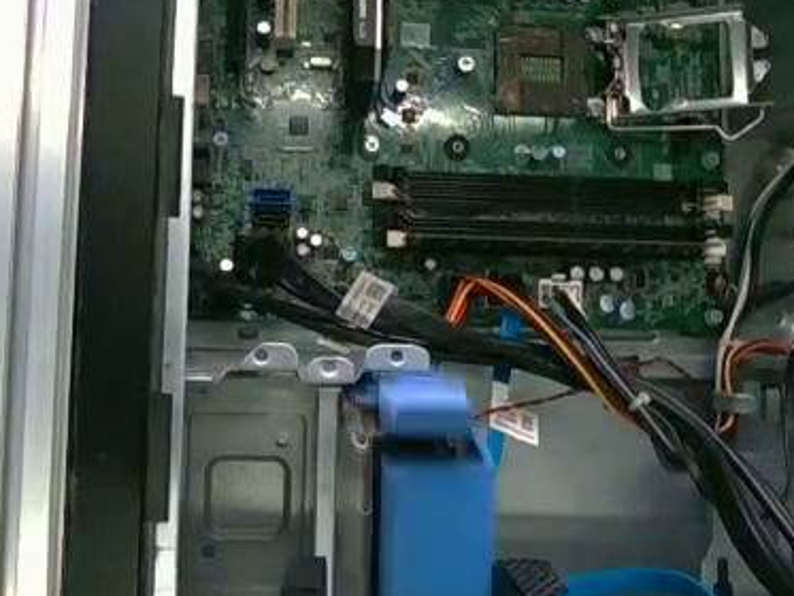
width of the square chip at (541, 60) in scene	40 mm.
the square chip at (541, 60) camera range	387 mm.
